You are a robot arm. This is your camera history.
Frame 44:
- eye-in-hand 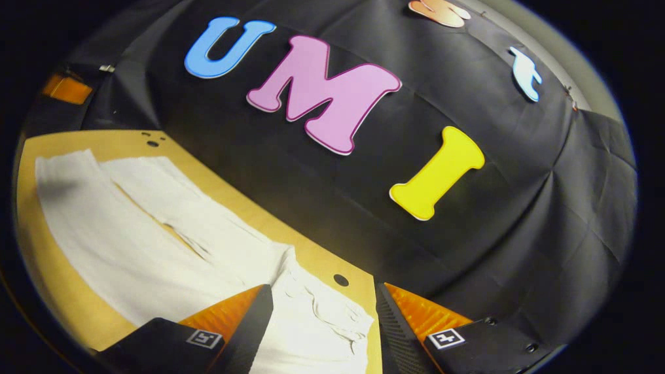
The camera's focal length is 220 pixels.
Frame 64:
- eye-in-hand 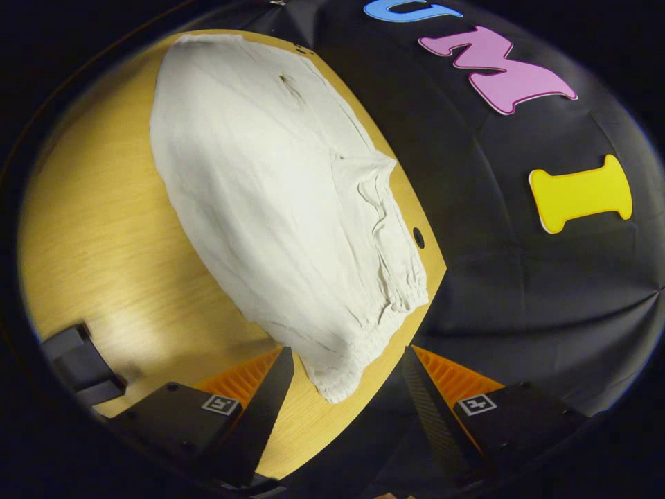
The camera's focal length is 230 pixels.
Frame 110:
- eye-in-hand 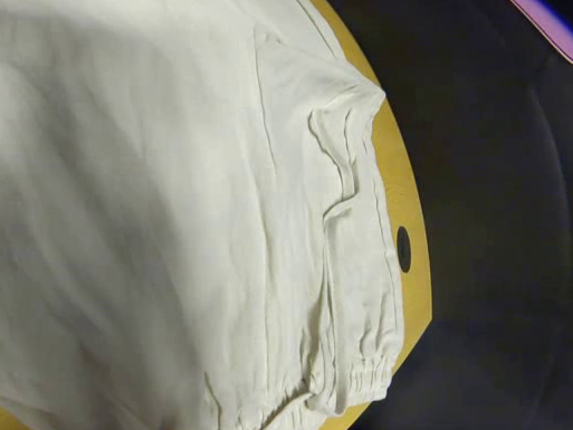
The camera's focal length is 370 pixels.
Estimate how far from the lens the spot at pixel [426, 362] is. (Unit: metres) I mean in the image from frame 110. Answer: 0.480
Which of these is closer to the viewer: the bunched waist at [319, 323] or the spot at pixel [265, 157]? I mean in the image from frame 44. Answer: bunched waist at [319, 323]
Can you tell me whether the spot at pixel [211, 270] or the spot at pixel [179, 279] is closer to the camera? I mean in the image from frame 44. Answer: spot at pixel [179, 279]
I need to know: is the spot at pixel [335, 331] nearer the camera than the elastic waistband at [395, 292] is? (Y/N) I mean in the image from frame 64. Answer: Y
